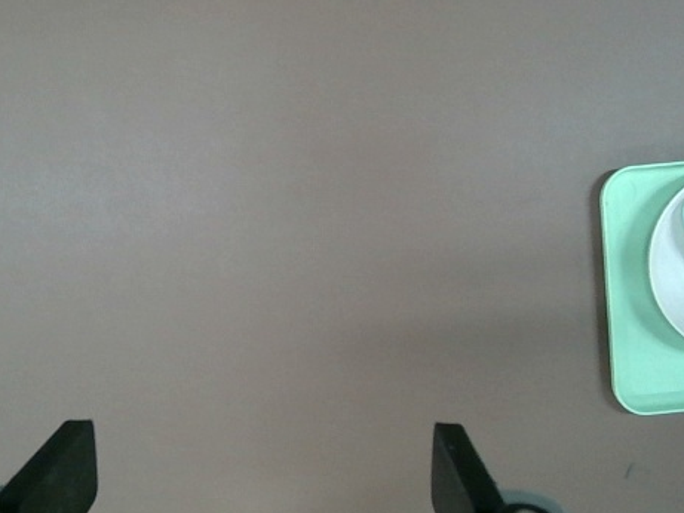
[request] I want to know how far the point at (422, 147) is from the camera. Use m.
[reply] ~0.606 m
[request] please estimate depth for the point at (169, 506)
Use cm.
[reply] ~60.9 cm
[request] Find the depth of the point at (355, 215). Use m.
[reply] ~0.605 m
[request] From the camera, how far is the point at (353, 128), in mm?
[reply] ~599 mm
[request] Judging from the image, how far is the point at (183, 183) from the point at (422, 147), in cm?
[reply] ~25.2 cm
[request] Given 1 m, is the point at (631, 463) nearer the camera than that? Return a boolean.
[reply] true
